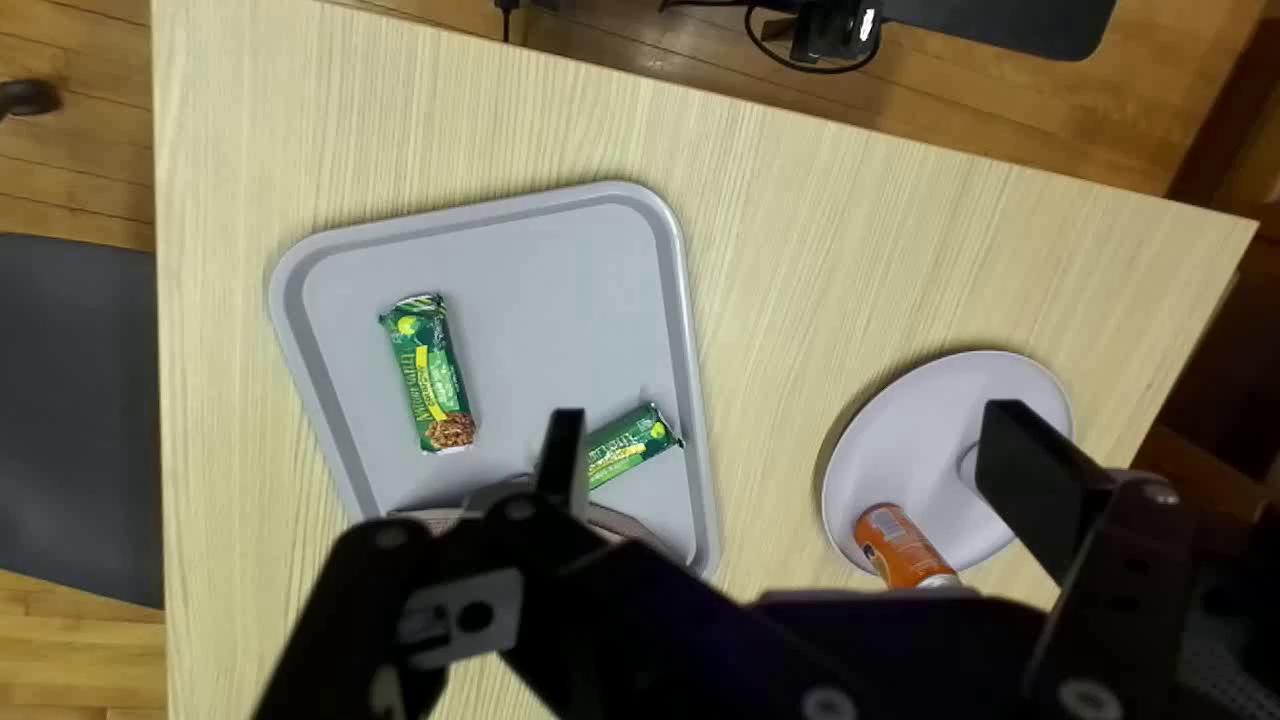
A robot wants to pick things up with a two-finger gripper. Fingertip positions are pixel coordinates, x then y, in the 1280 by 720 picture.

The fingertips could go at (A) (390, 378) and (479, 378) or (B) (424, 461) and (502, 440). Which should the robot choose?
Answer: A

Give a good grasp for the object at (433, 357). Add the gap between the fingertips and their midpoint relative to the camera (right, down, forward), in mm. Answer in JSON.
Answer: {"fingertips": [[394, 381], [475, 365]], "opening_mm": 62, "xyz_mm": [-166, 17, 570]}

